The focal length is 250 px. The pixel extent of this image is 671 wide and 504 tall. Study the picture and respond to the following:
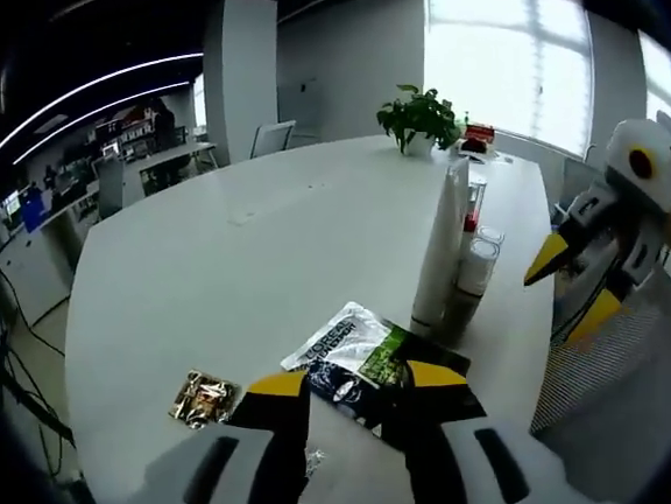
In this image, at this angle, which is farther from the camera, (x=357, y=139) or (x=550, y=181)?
(x=550, y=181)

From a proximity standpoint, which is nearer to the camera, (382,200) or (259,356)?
(259,356)

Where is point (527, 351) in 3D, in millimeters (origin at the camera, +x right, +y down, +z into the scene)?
(222, 118, 206)

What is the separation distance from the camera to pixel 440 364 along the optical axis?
21.4 centimetres

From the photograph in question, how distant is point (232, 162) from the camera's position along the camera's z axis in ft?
8.211

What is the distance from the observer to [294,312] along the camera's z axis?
11.37 inches

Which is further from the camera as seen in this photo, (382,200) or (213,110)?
(213,110)

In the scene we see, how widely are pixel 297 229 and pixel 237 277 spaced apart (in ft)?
0.523

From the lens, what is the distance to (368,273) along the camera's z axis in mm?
345

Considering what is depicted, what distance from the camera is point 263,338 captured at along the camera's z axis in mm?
255

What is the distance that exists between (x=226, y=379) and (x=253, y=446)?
198 millimetres

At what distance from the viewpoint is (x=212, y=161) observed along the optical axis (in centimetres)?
225.8

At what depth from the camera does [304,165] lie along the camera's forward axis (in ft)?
2.929

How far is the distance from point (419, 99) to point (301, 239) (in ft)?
2.882

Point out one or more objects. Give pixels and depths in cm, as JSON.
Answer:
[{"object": "sachet", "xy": [364, 357], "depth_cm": 22.9}]

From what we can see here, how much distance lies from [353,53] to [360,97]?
60.5 cm

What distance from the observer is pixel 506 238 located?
1.361 feet

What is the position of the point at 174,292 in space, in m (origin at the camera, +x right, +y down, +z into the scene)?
(-0.251, 0.061, 0.319)
